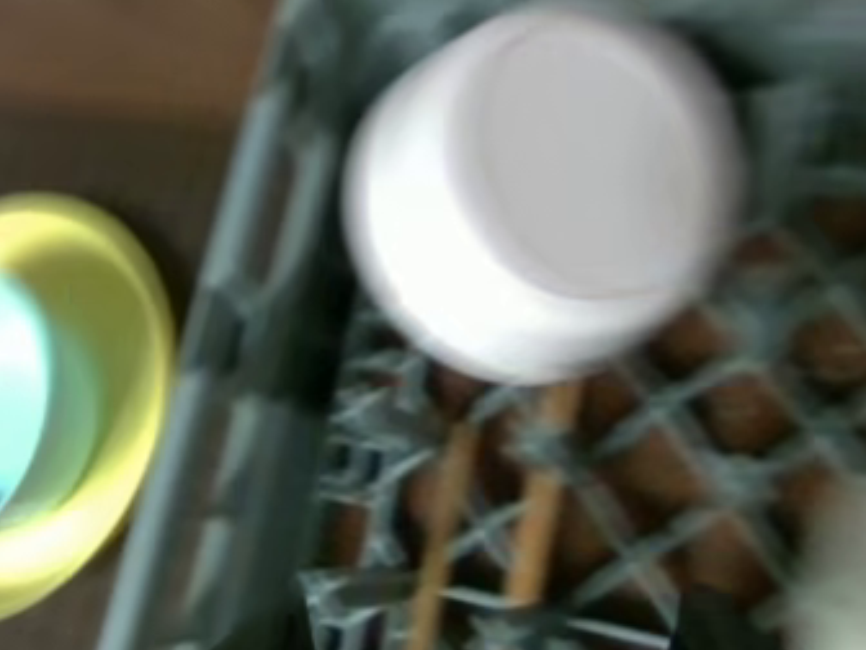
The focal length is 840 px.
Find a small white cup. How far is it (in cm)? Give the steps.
Location: (545, 163)
Edge pixels: (376, 298), (714, 85)
Size in pixels = sqrt((714 - 376)^2 + (298 - 85)^2) = 400 px
Real size: about 12.1 cm
Depth = focal length * real size / size in pixels = 840 * 12.1 / 400 = 25.4 cm
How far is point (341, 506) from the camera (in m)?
0.326
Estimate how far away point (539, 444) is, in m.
0.300
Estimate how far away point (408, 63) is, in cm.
33.1
